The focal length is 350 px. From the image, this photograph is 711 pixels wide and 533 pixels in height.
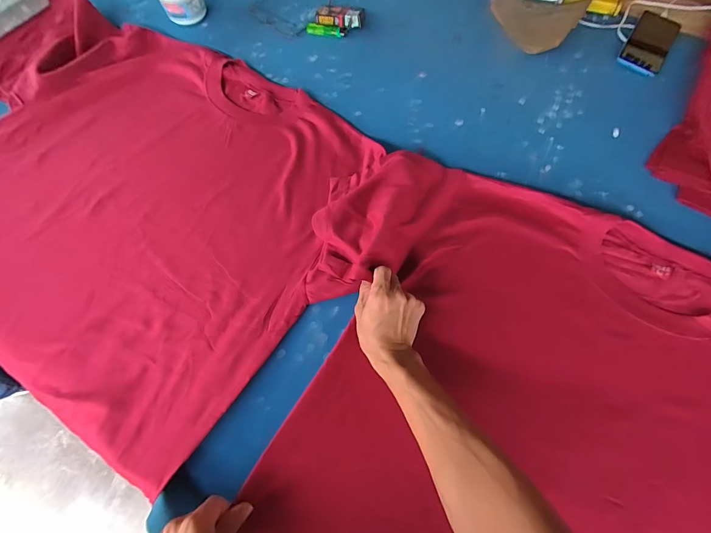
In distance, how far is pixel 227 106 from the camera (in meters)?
0.62

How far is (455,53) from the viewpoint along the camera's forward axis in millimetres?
651

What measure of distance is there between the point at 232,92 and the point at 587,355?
0.70m

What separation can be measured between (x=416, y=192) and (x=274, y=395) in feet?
1.11

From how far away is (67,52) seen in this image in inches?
25.51

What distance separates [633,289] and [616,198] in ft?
0.49

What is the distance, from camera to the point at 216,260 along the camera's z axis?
0.51m

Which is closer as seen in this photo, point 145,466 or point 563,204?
point 145,466

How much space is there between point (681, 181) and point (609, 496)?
0.46 m

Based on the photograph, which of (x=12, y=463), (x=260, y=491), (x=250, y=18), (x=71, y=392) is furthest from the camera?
(x=12, y=463)

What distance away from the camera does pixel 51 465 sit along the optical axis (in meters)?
1.18

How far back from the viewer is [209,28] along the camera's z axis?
69.5 cm

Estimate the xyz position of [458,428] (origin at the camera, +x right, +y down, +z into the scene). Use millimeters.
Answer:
(97, 153, 329)

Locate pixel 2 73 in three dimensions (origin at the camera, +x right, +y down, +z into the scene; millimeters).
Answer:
(-655, -358, 649)

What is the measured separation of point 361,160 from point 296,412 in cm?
38.8

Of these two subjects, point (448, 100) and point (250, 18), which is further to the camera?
point (250, 18)

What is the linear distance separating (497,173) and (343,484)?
0.49 m

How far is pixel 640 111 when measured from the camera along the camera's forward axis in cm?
60.4

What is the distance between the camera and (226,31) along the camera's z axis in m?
0.69

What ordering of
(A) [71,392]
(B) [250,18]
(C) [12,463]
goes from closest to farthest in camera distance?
(A) [71,392] → (B) [250,18] → (C) [12,463]

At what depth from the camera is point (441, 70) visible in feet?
2.11

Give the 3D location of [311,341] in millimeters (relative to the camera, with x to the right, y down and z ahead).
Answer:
(-58, 100, 463)

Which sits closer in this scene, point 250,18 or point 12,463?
point 250,18
